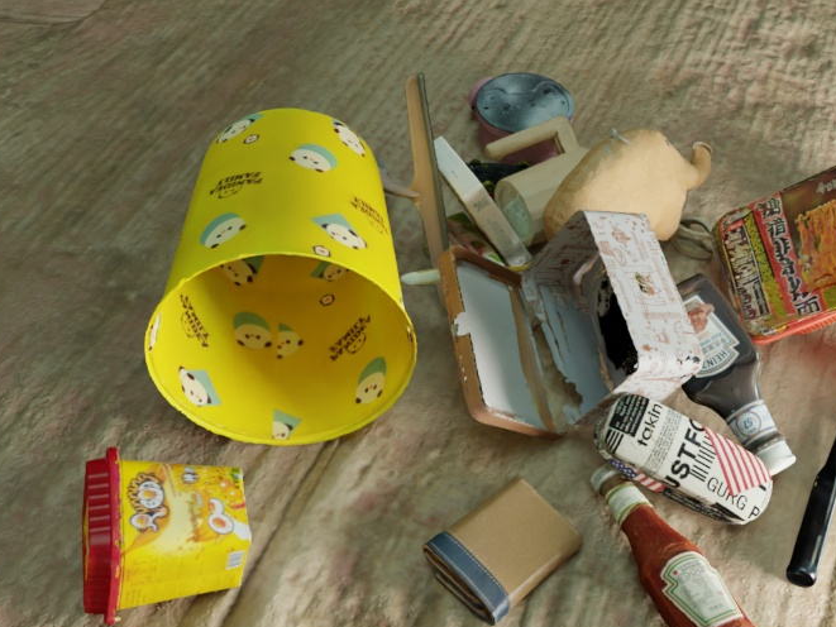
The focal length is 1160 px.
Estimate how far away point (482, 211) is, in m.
1.190
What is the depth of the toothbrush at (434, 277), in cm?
115.1
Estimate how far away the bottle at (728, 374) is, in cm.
108.6
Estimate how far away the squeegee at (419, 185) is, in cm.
123.9
